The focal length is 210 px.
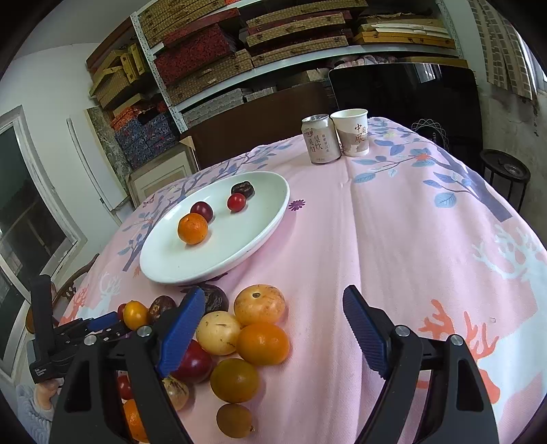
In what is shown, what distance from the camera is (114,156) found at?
1.18m

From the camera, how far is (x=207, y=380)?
0.473 feet

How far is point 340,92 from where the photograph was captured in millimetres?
815

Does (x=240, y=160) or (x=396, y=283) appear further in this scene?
(x=240, y=160)

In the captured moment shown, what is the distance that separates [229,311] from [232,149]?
1.10 meters

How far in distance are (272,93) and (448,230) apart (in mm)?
1087

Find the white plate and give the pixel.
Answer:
(260,232)

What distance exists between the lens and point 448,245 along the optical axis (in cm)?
15.0

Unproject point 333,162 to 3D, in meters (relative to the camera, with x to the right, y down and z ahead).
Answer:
(0.112, -0.136, 0.377)

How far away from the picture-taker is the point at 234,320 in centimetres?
16.4

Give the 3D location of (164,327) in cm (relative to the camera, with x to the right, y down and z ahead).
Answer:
(-4.7, 4.0, 7.4)

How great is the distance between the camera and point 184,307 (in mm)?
89

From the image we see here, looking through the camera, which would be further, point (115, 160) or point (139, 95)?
point (115, 160)

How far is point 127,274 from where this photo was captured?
12.86 inches

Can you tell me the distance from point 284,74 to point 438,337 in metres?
1.33

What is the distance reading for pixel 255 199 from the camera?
0.34 meters

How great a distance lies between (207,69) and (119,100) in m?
0.84

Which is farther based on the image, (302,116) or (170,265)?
(302,116)
